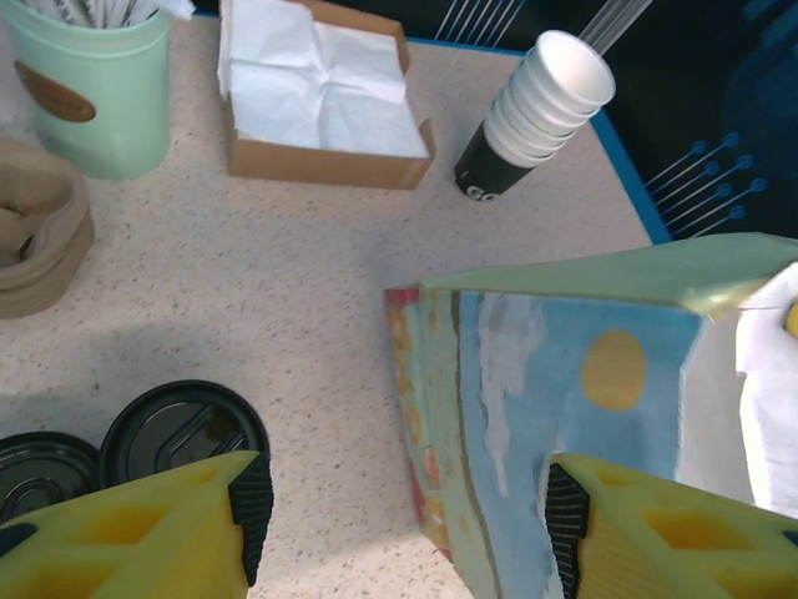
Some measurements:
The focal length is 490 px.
Q: Which way, right or left in the image, would the lid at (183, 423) be shoved if the brown cup carrier were pushed straight into it?
A: right
Q: A guess about which side of the lid the brown cup carrier is on turned out correct. Which side was guessed, right or left?
A: left
